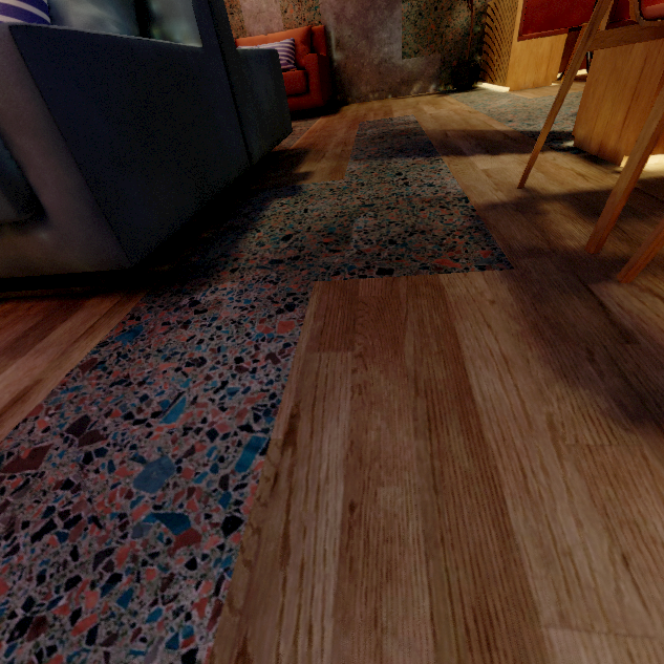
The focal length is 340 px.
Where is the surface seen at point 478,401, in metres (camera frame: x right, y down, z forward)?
(0.23, 0.11, 0.53)

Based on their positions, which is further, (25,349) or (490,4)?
(490,4)

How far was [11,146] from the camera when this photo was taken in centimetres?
71

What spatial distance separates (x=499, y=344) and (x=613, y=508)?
0.30m

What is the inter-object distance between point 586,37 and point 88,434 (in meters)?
1.57

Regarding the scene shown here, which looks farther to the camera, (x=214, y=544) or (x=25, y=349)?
(x=25, y=349)

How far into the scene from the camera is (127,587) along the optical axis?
393 mm

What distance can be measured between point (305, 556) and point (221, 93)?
1630 mm

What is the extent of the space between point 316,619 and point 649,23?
140 centimetres

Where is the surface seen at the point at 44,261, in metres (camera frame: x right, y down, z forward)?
(-0.75, -0.18, 0.87)

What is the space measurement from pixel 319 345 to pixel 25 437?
1.82ft

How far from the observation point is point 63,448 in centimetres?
57

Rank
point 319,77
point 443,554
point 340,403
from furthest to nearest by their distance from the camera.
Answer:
1. point 319,77
2. point 340,403
3. point 443,554

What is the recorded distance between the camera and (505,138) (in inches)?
75.0

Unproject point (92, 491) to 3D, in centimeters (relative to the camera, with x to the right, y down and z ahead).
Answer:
(-36, 24, 50)

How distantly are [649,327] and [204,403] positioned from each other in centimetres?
82

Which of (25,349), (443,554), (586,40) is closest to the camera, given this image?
(443,554)

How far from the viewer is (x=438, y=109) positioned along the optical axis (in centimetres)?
318

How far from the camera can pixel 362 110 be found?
3950 millimetres

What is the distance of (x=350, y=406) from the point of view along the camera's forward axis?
0.56 meters

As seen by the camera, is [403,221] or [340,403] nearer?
[340,403]

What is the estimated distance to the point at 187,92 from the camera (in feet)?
3.69

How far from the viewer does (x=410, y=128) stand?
101 inches
